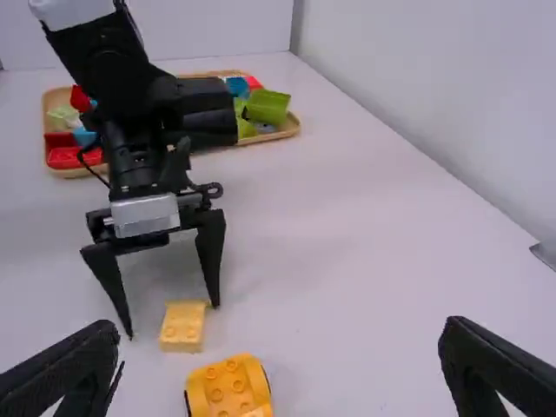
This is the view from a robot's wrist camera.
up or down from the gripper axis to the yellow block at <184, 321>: Down.
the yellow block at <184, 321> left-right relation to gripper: Left.
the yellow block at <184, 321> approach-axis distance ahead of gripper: 0.150 m.
